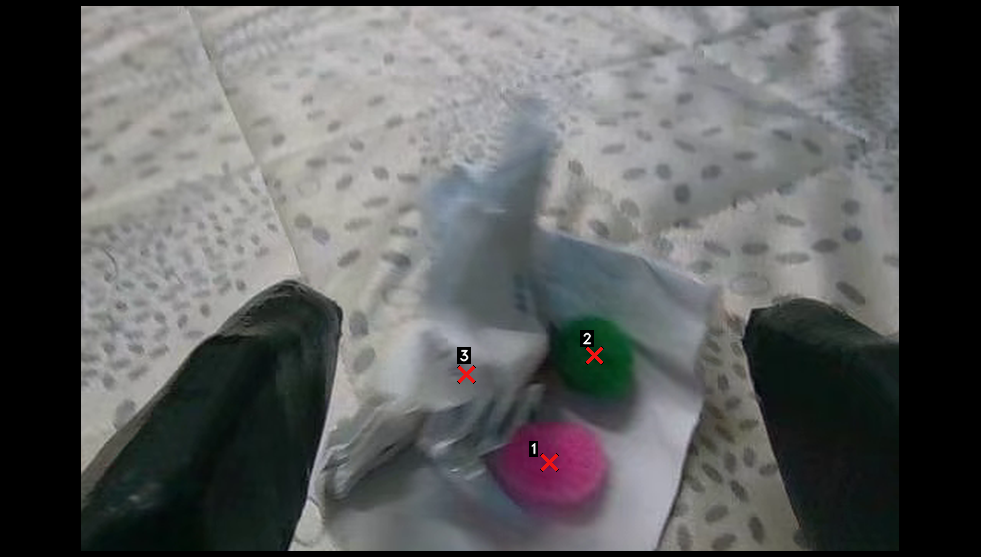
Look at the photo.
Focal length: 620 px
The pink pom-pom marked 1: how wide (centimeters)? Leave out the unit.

2.1

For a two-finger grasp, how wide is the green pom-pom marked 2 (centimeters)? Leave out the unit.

1.9

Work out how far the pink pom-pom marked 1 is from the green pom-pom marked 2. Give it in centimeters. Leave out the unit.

2.6

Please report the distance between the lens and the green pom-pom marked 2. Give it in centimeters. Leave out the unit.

13.6

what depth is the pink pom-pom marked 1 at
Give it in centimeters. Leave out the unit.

12.3

